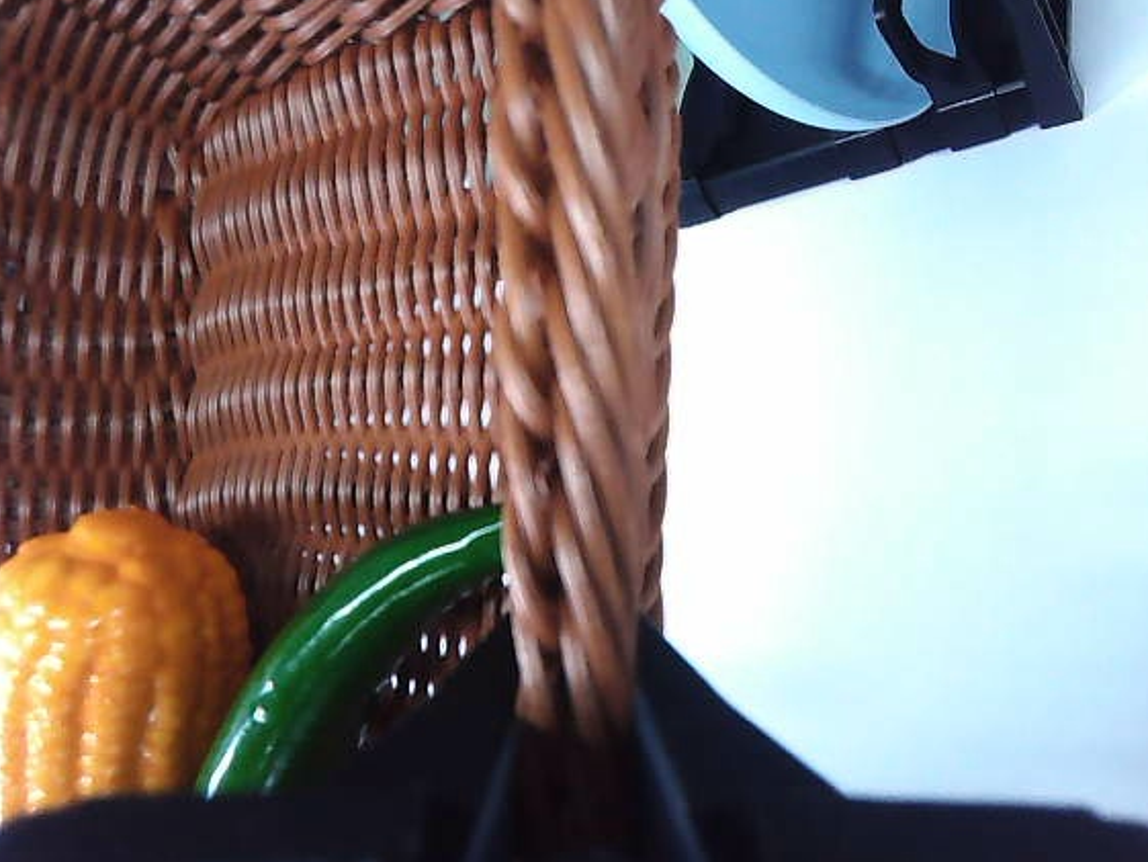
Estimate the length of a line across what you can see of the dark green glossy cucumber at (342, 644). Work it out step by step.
True size ≈ 1.7 cm
Edge pixels: (304, 610), (381, 680)
Size in the image = √((381 - 304)² + (680 - 610)²) = 104 px
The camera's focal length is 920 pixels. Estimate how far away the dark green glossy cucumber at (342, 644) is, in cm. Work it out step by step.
Depth = focal length × true size / size in the image = 920 × 1.7 / 104 = 15.0 cm
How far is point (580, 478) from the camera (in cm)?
9.6
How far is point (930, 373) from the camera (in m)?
0.378
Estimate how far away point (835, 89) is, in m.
0.383
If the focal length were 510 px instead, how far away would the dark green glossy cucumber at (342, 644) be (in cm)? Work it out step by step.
Depth = focal length × true size / size in the image = 510 × 1.7 / 104 = 8.3 cm
